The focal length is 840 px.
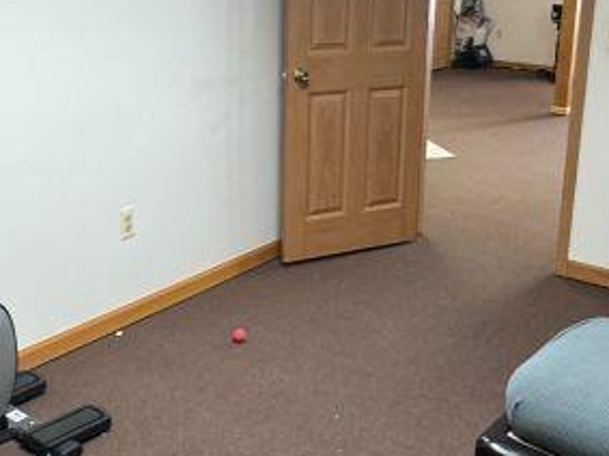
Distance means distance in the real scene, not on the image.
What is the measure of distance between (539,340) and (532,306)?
33cm

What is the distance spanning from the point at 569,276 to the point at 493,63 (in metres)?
6.92

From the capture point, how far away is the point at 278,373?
3.02 m

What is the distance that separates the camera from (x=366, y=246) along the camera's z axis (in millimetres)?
4178

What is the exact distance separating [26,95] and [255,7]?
1.20 m

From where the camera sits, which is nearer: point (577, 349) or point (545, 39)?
point (577, 349)

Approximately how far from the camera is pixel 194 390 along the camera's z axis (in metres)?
2.90

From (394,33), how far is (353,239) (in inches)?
39.9

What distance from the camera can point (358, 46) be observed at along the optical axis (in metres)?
3.83

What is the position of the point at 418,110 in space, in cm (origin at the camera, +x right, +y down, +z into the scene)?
(56, -58, 409)

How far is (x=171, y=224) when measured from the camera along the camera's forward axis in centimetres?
351

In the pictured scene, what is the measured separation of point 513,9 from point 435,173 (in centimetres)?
535

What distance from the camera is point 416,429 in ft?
8.85

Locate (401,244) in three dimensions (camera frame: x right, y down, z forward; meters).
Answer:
(0.49, 0.08, 4.27)

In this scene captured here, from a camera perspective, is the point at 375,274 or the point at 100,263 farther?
the point at 375,274

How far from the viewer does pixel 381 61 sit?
154 inches

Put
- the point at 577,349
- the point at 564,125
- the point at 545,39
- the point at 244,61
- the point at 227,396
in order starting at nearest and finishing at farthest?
the point at 577,349 < the point at 227,396 < the point at 244,61 < the point at 564,125 < the point at 545,39

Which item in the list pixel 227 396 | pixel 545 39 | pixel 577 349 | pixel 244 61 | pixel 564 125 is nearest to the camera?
pixel 577 349

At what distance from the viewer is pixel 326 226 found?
4.01 m

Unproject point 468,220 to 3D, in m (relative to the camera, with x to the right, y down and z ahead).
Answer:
(0.90, -0.05, 4.64)

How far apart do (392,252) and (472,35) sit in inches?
270

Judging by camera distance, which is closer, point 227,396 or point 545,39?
point 227,396

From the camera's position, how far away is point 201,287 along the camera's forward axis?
3.69m
